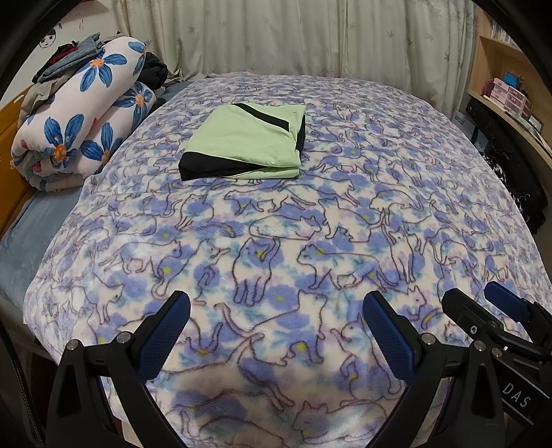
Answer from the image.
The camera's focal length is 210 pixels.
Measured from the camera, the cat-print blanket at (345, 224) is 35.1 cm away.
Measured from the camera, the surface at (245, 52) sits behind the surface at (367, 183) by 57.1 cm.
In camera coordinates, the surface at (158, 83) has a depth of 83.4 cm.
